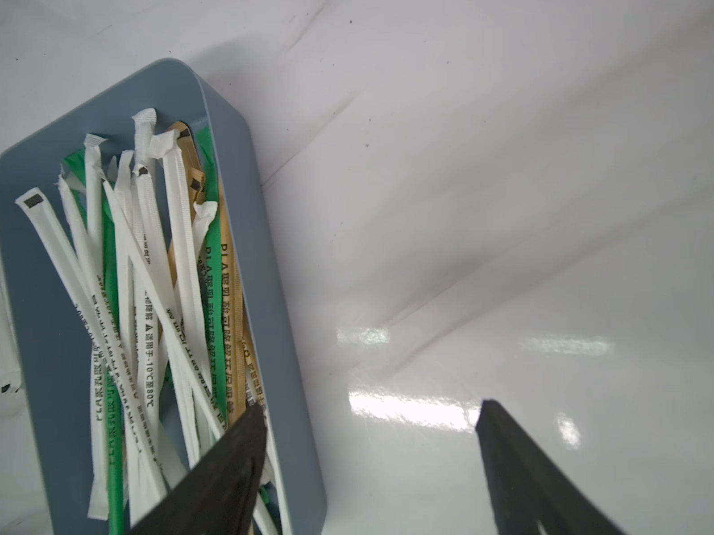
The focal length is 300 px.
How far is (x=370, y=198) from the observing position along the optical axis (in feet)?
0.537

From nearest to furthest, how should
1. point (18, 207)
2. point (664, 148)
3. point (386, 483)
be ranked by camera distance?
point (664, 148) < point (386, 483) < point (18, 207)

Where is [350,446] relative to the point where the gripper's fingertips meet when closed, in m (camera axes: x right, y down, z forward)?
(-0.009, 0.048, 0.080)

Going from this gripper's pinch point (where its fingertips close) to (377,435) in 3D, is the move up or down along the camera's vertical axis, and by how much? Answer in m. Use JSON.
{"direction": "down", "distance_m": 0.039}

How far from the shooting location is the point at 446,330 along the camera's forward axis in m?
0.154

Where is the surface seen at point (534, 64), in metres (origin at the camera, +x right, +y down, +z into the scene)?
(0.083, -0.088, 0.134)

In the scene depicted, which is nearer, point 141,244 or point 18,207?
point 141,244

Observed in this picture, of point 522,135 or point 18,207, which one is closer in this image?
point 522,135

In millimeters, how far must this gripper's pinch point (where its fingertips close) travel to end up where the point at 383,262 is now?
85

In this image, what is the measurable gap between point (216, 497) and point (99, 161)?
21.2 cm

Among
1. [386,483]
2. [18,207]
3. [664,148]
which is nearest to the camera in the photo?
[664,148]

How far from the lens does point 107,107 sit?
177 mm

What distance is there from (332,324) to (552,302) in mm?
114

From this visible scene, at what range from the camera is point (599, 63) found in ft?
0.411

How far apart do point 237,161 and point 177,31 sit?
0.381ft

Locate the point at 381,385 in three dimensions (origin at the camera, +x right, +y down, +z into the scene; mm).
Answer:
(14, 61, 167)

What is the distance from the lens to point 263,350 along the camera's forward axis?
149 millimetres

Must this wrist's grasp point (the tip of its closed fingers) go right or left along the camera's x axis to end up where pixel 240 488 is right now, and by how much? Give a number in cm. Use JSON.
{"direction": "left", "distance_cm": 3.7}

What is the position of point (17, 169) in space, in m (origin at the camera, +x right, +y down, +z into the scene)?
(-0.221, -0.060, 0.205)

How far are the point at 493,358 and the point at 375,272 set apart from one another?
73 mm

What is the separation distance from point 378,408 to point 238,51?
0.217m

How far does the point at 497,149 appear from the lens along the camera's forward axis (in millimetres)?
141

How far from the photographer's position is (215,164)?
0.177 m

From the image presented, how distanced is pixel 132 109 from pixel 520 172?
21.7cm

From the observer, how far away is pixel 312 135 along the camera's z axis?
0.569 feet

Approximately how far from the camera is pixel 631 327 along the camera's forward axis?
0.416 ft
